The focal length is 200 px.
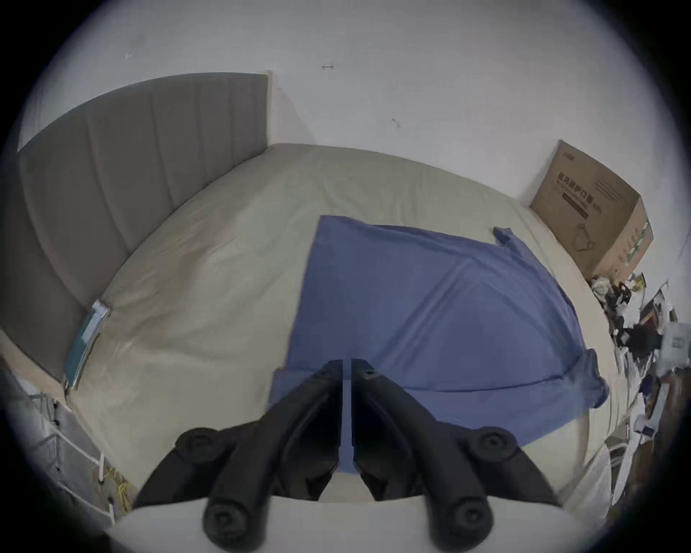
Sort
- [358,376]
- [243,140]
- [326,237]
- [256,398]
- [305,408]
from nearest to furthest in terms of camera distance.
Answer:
[305,408], [358,376], [256,398], [326,237], [243,140]

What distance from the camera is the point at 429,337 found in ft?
0.80

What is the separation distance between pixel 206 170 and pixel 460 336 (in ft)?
2.37

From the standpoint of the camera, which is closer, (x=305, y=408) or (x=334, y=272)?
(x=305, y=408)

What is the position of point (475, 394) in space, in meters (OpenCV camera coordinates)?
(0.162, 0.146, 0.195)

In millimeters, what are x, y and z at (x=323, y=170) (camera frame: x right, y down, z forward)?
(-70, -335, 579)

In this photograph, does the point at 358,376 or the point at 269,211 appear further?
the point at 269,211

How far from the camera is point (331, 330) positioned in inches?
9.27

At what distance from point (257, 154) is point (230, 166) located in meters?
0.21

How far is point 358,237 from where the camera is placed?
0.36m

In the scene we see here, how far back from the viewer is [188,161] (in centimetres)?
37.1

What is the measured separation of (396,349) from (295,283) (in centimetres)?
15.7

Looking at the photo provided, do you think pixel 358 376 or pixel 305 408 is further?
pixel 358 376

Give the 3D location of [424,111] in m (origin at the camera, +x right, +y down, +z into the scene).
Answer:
(0.342, -0.726, 0.656)

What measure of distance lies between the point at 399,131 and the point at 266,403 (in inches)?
40.36

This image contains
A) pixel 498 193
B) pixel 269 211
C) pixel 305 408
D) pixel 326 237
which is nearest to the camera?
pixel 305 408

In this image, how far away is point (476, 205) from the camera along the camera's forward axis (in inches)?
22.97

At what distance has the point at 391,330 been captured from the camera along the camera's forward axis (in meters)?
0.24

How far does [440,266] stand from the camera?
13.19 inches

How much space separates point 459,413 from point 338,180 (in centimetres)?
57.7

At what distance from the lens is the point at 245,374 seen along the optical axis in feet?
0.61

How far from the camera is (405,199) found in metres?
0.50

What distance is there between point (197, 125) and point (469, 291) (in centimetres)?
73.6
